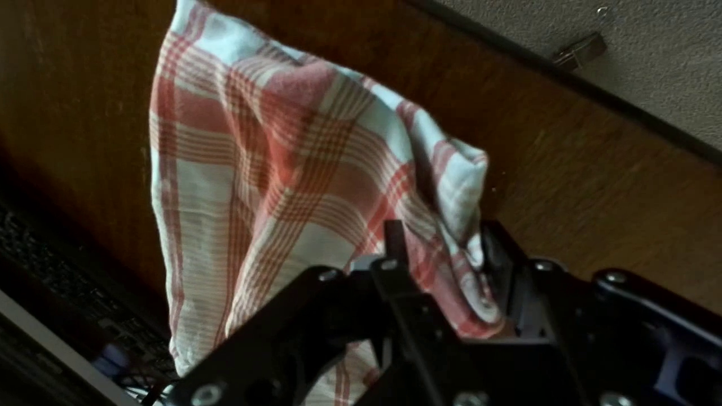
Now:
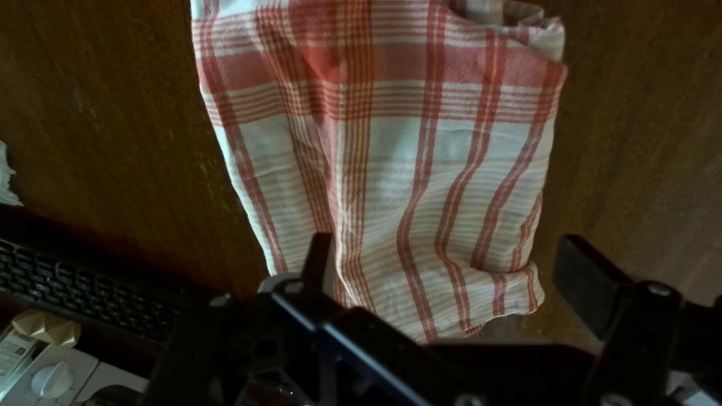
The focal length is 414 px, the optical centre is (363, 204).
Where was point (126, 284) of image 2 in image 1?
[22, 219]
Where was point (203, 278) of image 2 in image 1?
[109, 244]
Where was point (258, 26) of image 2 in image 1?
[227, 84]
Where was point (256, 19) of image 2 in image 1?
[227, 77]
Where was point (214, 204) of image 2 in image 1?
[143, 188]
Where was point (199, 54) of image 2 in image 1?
[160, 70]
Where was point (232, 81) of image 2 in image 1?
[184, 115]
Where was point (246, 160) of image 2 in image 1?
[173, 193]
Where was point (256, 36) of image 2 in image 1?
[223, 92]
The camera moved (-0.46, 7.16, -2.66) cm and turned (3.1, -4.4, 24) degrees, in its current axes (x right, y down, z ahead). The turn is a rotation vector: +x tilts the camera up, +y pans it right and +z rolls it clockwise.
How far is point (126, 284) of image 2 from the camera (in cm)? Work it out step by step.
In image 1: (22, 219)
Lens distortion: small
Without the rotation = (22, 219) rotated by (-3.1, 4.4, -24) degrees = (106, 365)
Disparity in y = 365 - 284 = 81 px
Pixels from centre = 365 - 204 = 161 px
Depth = (focal length * move down - pixels from centre * move ahead) / disparity = (414 * 7.16 - 161 * (-2.66)) / 81 = (2964.24 - (-428.26)) / 81 = 3392.5 / 81 = 41.9 cm
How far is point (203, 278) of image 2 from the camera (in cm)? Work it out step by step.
In image 1: (109, 244)
Lens distortion: small
Without the rotation = (109, 244) rotated by (-3.1, 4.4, -24) degrees = (188, 355)
Disparity in y = 355 - 278 = 77 px
Pixels from centre = 355 - 204 = 151 px
Depth = (focal length * move down - pixels from centre * move ahead) / disparity = (414 * 7.16 - 151 * (-2.66)) / 77 = (2964.24 - (-401.66)) / 77 = 3365.9 / 77 = 43.7 cm
